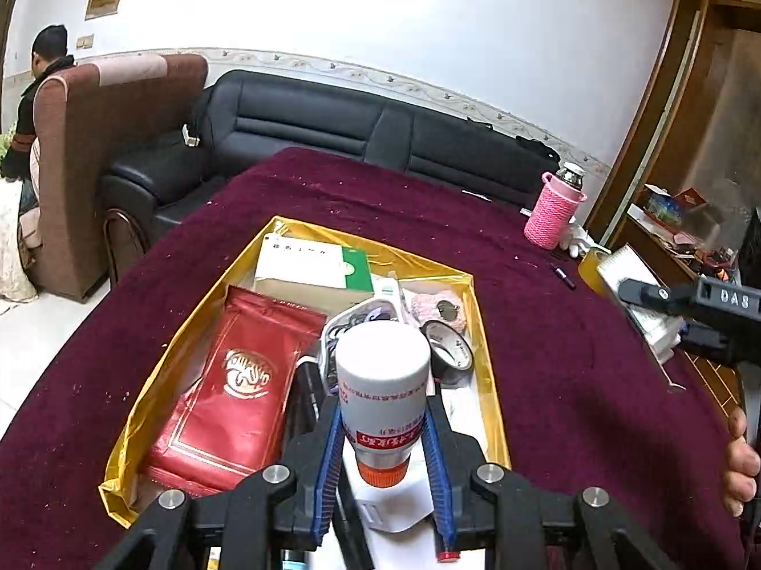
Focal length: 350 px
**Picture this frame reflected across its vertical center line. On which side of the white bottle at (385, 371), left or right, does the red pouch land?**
right

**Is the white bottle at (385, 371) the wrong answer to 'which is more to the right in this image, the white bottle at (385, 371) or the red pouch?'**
no

